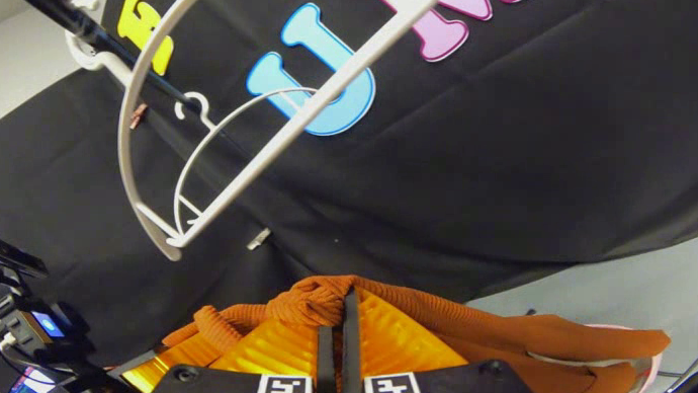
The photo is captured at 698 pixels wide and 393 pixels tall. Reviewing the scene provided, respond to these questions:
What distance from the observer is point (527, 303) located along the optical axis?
1150 millimetres

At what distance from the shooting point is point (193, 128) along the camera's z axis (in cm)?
92.5

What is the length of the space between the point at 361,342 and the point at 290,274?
1.181 metres

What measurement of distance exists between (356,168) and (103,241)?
994 millimetres

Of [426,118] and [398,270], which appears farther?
[398,270]

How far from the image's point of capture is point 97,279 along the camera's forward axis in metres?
0.890

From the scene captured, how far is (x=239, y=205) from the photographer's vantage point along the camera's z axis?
1105mm

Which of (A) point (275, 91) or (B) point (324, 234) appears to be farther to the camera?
(B) point (324, 234)

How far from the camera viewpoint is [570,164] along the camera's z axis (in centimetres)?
65.5

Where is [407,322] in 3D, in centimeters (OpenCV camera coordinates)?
(2.2, 5.5, 11.4)

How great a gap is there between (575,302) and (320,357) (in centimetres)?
134.0

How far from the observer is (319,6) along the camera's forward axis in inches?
23.64

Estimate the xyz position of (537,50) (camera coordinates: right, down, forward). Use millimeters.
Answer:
(381, -305, 497)

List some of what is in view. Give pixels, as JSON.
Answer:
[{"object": "garment", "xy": [545, 345]}]

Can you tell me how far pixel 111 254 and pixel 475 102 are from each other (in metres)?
1.311

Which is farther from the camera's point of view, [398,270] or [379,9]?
[398,270]

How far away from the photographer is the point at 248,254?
1.176 m

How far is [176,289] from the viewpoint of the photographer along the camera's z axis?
108.4 centimetres
